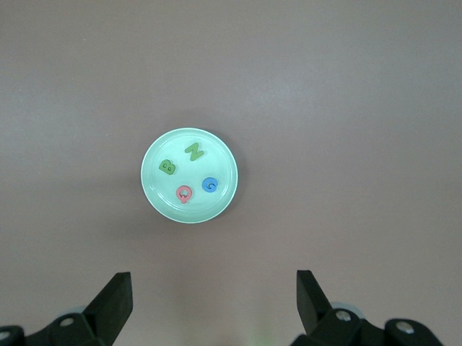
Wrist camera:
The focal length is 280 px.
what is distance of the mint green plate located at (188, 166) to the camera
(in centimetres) 58.7 centimetres
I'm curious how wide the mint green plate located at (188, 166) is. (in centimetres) 19.7 centimetres
